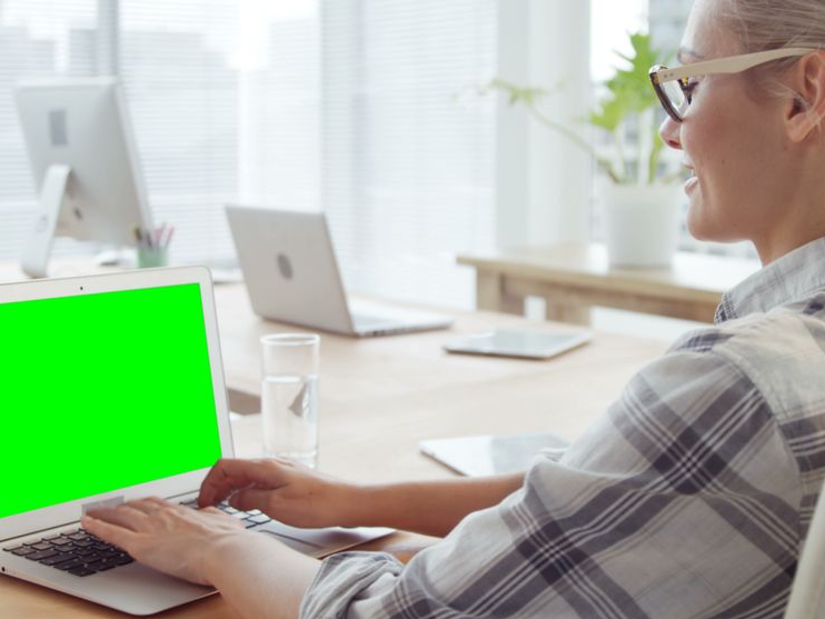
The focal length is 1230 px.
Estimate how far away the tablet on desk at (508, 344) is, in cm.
217.2
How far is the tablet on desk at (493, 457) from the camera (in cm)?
147.2
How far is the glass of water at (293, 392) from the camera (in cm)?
140.5
